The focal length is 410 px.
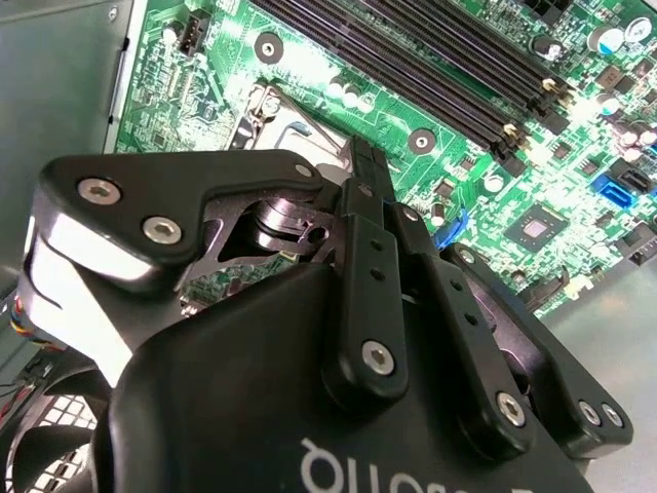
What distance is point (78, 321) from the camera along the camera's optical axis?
0.078 m

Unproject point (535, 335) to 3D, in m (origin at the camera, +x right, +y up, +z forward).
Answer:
(0.056, -0.024, 0.108)

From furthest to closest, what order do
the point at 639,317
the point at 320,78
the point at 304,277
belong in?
1. the point at 639,317
2. the point at 320,78
3. the point at 304,277

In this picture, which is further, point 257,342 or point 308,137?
point 308,137

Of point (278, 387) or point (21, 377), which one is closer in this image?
point (278, 387)

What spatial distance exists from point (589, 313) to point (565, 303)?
0.050 feet

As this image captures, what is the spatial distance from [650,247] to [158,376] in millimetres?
215

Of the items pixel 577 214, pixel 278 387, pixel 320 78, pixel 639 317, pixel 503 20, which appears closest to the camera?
pixel 278 387

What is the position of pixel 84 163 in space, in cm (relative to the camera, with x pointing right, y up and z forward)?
(-4.8, 1.6, 8.0)

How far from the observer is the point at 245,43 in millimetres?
164

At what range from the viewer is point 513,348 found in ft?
0.369

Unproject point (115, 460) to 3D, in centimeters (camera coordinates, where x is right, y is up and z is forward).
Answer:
(-2.7, -2.7, 5.1)

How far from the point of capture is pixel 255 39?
6.40 inches

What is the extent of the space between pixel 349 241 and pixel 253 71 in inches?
4.22

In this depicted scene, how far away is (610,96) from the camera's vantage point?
155 mm

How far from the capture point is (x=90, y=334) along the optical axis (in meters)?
0.076

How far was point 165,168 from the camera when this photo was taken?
3.60 inches

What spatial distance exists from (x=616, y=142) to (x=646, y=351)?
13.9cm

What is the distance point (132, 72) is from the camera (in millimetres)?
176

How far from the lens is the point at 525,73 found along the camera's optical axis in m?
0.152

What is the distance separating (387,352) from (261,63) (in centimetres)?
13.9

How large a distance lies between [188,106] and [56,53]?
54 mm

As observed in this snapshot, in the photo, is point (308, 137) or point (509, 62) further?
point (308, 137)
